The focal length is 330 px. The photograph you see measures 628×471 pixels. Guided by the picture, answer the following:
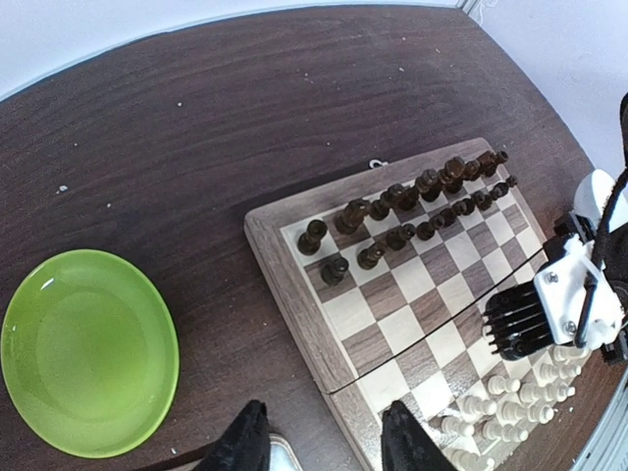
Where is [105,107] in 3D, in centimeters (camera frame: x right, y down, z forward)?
(-22.1, -13.9, 26.7)

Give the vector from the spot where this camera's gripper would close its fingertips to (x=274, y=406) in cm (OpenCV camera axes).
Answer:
(-3.6, 6.5, 12.6)

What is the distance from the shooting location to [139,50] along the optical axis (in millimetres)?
302

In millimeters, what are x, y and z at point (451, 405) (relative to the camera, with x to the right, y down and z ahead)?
(101, 126, 224)

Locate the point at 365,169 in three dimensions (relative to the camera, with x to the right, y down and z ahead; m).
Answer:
(0.041, -0.072, 0.311)

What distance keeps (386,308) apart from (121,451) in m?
0.22

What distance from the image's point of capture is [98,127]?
0.26m

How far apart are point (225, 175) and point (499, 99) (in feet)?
1.41

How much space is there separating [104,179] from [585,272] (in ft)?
1.16

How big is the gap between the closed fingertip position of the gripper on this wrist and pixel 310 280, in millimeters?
143

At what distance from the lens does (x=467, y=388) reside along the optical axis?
23.3 centimetres

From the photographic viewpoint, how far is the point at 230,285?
0.24 m

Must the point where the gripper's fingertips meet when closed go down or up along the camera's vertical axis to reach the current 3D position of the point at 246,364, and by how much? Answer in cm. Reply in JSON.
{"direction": "down", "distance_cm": 3.4}

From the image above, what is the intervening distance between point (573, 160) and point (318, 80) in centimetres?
44.7

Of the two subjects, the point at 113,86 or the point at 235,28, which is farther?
the point at 235,28

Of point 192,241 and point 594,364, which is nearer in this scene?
point 192,241

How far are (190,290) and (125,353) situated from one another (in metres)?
0.07

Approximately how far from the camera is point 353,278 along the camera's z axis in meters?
0.24

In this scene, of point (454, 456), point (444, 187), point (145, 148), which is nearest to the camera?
point (454, 456)

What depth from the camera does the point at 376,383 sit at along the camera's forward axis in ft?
0.71

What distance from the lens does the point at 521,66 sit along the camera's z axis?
0.53 metres

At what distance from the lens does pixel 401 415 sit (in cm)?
8.0

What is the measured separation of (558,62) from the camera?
0.47 metres

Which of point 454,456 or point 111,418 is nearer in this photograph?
point 111,418

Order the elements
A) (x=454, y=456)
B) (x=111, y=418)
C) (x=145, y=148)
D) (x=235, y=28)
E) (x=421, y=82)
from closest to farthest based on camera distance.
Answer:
(x=111, y=418) → (x=454, y=456) → (x=145, y=148) → (x=235, y=28) → (x=421, y=82)

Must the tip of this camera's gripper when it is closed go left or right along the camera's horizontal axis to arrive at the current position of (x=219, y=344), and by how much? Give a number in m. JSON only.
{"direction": "left", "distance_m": 0.076}

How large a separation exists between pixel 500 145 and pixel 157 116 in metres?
0.41
